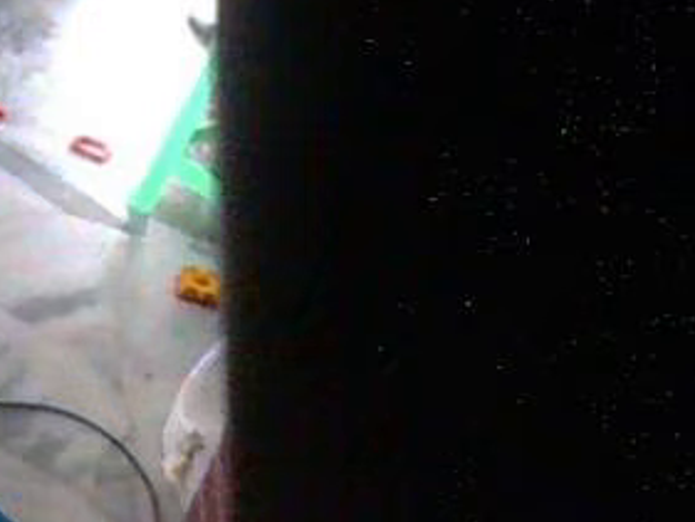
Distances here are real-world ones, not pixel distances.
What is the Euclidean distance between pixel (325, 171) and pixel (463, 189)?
7 mm
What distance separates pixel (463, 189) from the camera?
51 mm
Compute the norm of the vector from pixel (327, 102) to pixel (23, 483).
1130 mm
